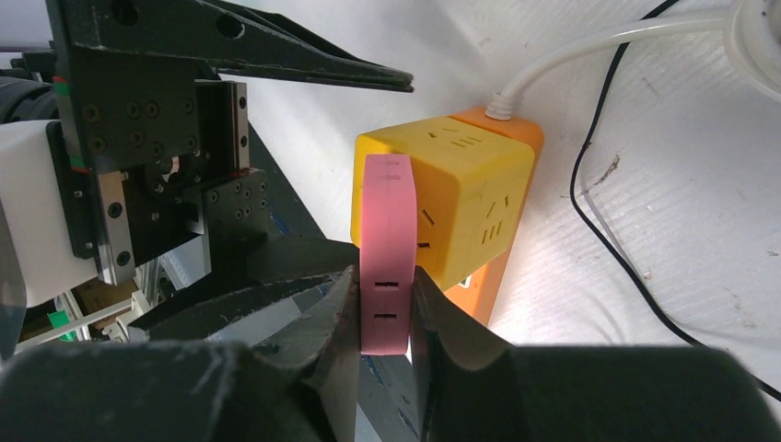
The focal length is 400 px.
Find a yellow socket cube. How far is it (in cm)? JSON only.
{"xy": [460, 189], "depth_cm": 14.7}
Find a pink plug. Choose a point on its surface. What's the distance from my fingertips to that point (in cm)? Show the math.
Where the fingertips would meet: pixel (386, 271), depth ~ 14.9 cm
Pink plug: pixel (388, 230), depth ~ 12.0 cm
Forward = object depth - fingertip depth = 12.0 - 14.9 = -2.9 cm
Right of the fingertips ~ 0.1 cm
Down from the fingertips ~ -1.6 cm
Total distance = sqrt(forward**2 + right**2 + down**2) = sqrt((-2.9)**2 + 0.1**2 + (-1.6)**2) = 3.3 cm
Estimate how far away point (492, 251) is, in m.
0.192
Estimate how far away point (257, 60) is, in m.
0.140
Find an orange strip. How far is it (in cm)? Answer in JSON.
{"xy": [518, 146], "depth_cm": 18.1}
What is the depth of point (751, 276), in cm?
16.8
